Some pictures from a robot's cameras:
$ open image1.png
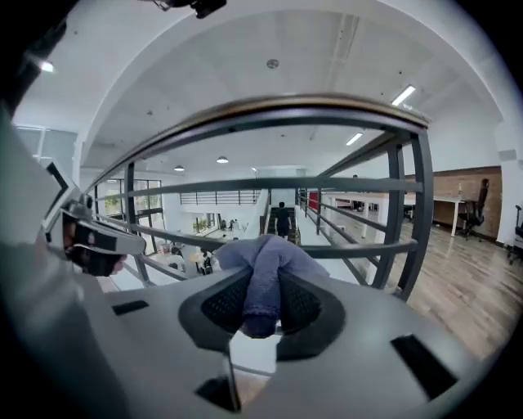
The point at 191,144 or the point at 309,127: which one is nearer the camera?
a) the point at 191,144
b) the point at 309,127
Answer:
b
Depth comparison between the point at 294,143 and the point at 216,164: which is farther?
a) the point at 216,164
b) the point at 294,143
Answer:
a
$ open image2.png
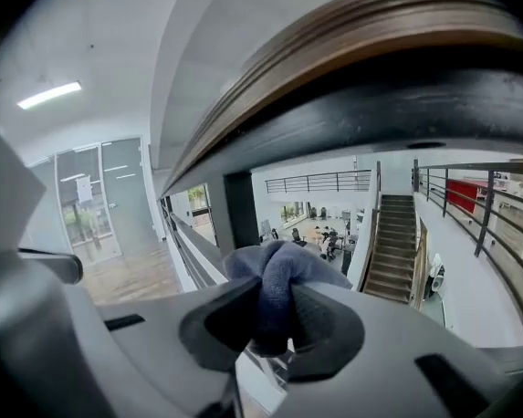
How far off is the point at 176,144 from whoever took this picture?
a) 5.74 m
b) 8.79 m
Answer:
a
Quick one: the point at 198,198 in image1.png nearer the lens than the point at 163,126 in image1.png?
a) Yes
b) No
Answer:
b
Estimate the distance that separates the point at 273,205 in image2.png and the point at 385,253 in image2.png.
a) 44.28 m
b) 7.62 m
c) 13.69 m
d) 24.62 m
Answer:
b
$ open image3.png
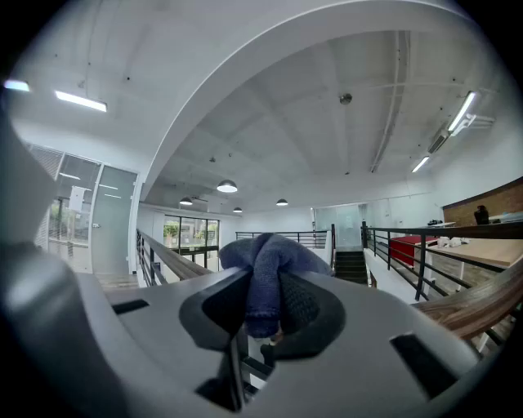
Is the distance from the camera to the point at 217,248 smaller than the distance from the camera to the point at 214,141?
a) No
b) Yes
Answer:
a
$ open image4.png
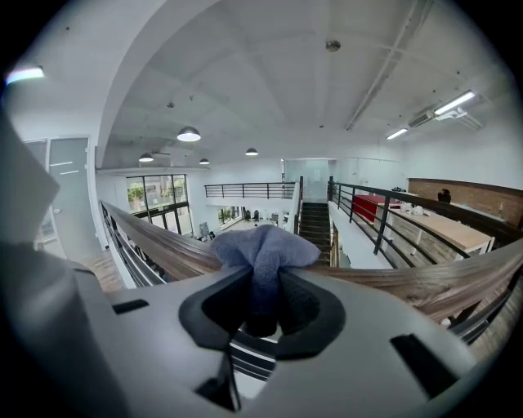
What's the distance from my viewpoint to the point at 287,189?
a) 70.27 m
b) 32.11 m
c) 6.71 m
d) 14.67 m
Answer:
c
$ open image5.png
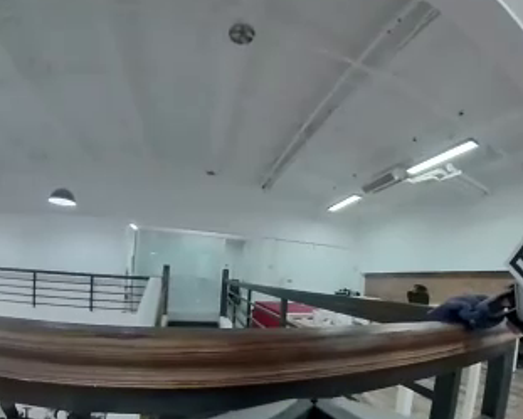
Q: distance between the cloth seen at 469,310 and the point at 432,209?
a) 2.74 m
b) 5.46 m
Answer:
b
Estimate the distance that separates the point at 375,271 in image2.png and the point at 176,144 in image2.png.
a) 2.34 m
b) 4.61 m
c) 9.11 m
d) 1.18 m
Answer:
c
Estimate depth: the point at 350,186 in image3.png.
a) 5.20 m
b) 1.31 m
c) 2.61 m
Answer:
a
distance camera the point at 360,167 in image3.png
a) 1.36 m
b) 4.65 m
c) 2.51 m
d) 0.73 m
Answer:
b
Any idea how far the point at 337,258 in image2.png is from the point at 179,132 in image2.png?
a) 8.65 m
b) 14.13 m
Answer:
a
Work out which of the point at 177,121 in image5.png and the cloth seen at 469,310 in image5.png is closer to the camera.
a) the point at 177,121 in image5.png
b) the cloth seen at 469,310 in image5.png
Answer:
b
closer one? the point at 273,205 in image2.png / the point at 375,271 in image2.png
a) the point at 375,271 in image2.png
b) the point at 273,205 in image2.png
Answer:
a
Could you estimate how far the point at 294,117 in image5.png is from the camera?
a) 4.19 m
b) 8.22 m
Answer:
a
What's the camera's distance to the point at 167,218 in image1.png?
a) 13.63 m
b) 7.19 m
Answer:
b
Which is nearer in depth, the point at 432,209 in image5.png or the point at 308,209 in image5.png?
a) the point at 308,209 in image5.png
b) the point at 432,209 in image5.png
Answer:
b
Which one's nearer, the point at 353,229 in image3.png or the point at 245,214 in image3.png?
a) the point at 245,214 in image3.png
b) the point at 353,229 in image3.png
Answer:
b
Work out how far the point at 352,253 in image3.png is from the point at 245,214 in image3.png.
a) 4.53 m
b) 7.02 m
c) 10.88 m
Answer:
b
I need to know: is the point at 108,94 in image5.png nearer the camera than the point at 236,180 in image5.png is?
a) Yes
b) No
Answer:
a
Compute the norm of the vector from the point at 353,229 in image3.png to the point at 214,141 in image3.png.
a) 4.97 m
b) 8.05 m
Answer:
b
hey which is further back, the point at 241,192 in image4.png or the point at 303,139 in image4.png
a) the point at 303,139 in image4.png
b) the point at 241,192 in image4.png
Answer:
b
